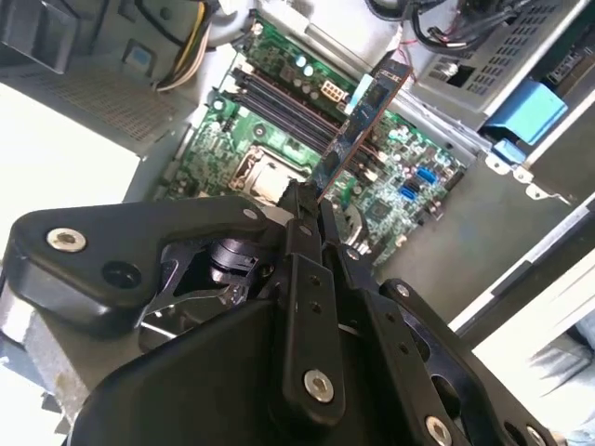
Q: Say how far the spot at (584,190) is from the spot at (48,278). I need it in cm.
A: 27.3 centimeters
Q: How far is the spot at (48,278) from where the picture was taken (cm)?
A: 6.2 centimeters
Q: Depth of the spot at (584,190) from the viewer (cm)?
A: 22.3 centimeters
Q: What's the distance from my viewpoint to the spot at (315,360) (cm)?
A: 6.7 centimeters
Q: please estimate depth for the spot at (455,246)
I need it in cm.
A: 33.4 centimeters
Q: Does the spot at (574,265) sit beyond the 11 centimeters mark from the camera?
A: yes
